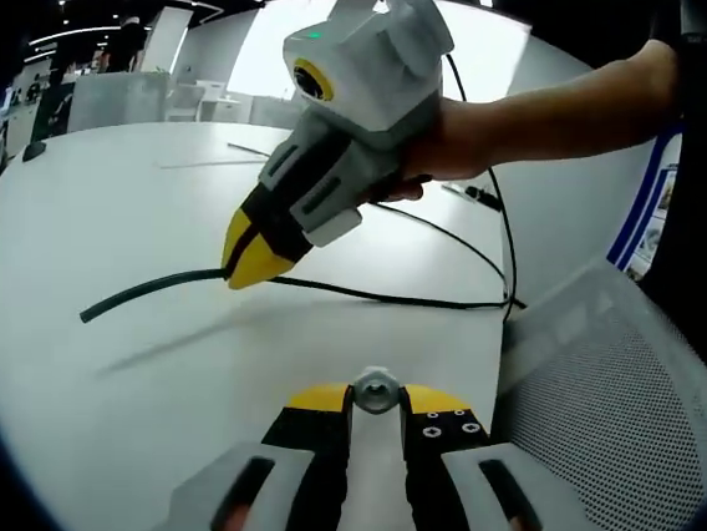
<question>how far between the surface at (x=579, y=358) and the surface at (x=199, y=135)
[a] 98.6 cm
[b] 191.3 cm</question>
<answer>a</answer>
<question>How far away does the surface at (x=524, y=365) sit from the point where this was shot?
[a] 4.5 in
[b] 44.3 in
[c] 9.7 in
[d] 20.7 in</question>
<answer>c</answer>
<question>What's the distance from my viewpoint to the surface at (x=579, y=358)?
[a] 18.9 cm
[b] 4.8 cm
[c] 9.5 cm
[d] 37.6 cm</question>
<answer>a</answer>
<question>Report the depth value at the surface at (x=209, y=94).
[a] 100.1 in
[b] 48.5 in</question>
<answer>a</answer>
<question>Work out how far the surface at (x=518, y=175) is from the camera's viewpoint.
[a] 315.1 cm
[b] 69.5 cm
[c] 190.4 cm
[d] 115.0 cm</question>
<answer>c</answer>
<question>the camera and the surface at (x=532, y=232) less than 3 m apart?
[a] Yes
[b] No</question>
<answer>a</answer>
